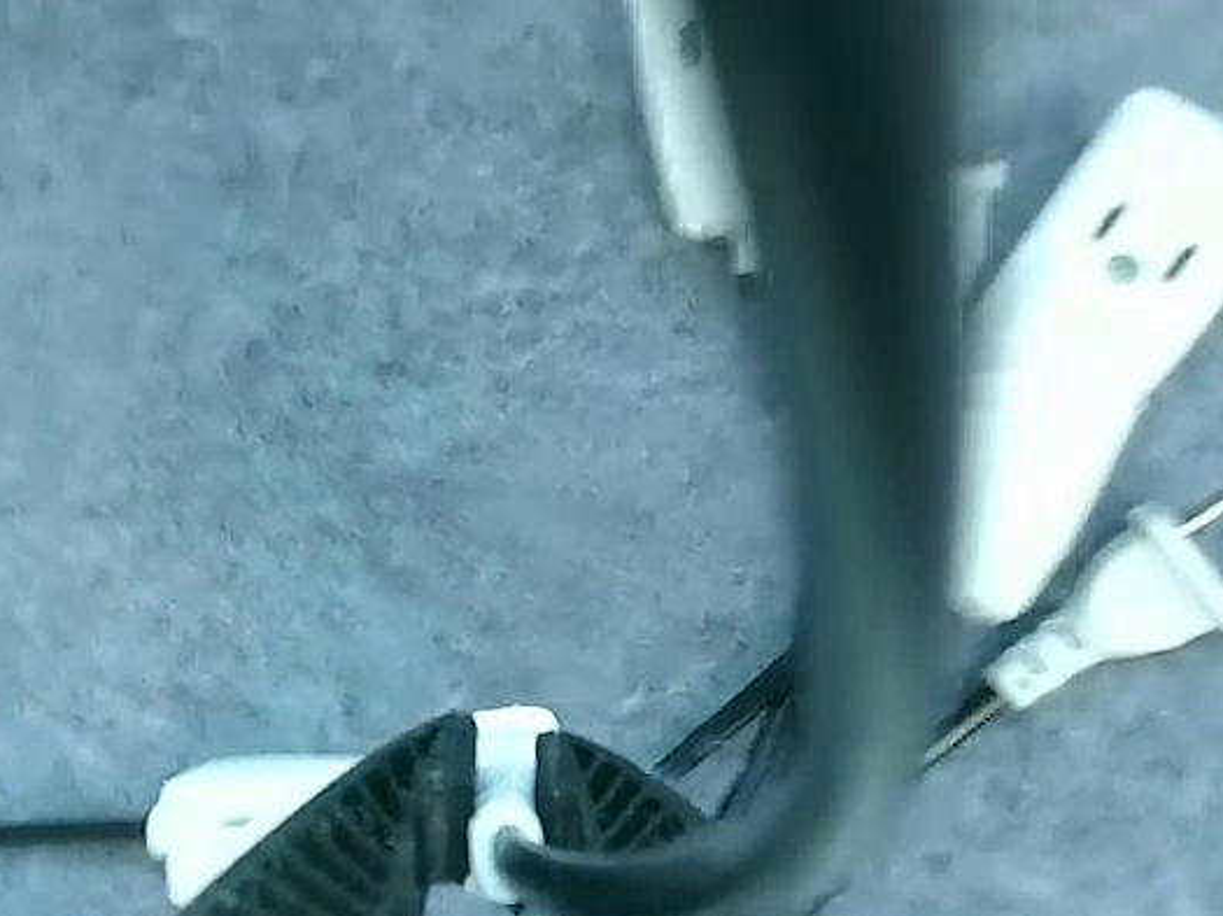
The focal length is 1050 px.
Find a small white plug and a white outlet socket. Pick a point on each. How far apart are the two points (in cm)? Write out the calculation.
Small white plug: pixel (1149, 595), depth ~ 17.1 cm
White outlet socket: pixel (1170, 208), depth ~ 15.6 cm
Difference in the image plane ~ 5.8 cm
Depth difference = 17.1 - 15.6 = 1.5 cm
Total distance = sqrt(difference in the image plane**2 + depth difference**2) = sqrt(5.8**2 + 1.5**2) = 6.0 cm
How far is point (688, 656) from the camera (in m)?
0.200
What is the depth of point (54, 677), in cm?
23.4
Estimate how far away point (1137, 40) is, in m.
0.171
